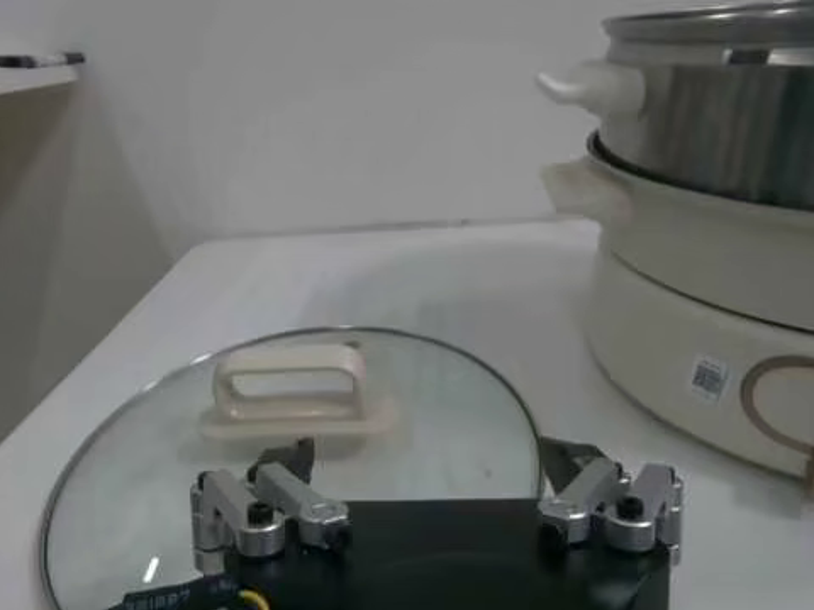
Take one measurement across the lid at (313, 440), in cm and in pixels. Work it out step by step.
True size ≈ 29.1 cm
Endpoints: (45, 514), (511, 386)
Size in pixels = sqrt((511 - 45)^2 + (514 - 386)^2) = 483 px
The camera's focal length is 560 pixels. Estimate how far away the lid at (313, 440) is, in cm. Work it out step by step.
Distance from the camera = focal length * true size / size in pixels = 560 * 29.1 / 483 = 33.7 cm
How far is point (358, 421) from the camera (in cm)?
32.7
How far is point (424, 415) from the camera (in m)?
0.36
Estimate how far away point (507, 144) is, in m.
0.63
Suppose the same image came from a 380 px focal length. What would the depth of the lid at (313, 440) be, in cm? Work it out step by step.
Distance from the camera = focal length * true size / size in pixels = 380 * 29.1 / 483 = 22.9 cm
